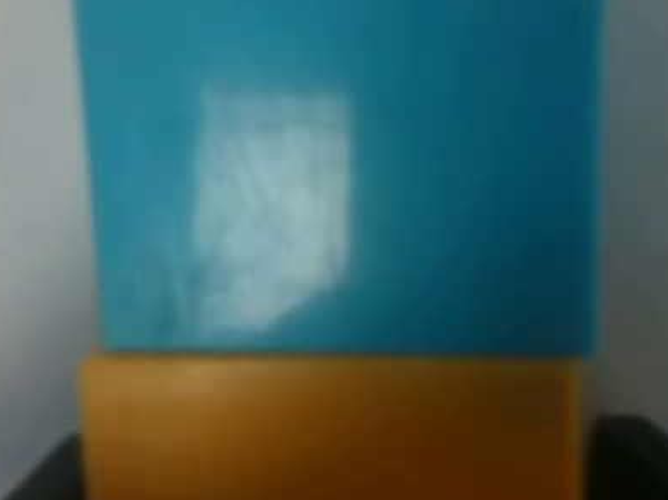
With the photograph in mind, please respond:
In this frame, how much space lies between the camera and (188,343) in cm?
9.4

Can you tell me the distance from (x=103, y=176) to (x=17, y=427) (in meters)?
0.05

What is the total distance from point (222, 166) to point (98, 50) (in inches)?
0.58

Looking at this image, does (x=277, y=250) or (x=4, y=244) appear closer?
(x=277, y=250)

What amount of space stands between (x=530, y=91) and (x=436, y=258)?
0.054 feet

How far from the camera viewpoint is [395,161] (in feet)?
0.30

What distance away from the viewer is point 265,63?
3.52 inches

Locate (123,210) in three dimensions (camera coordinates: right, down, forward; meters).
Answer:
(-0.019, -0.004, 0.092)

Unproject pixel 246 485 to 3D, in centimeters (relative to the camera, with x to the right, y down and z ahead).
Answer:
(-0.8, 2.1, 9.5)

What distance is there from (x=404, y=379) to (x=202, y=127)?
29mm

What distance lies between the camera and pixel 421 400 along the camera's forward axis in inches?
3.68

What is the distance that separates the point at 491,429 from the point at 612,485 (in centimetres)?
2.3

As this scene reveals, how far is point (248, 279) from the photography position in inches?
3.66

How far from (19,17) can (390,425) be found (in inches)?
2.49

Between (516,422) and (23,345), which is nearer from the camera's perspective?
(516,422)

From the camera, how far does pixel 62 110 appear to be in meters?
0.12

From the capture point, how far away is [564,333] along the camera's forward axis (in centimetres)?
9.2

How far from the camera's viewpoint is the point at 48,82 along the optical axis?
118mm

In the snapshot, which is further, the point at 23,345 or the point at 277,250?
the point at 23,345

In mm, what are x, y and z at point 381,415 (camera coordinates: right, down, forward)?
(4, 15, 94)

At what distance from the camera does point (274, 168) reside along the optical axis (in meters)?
0.09
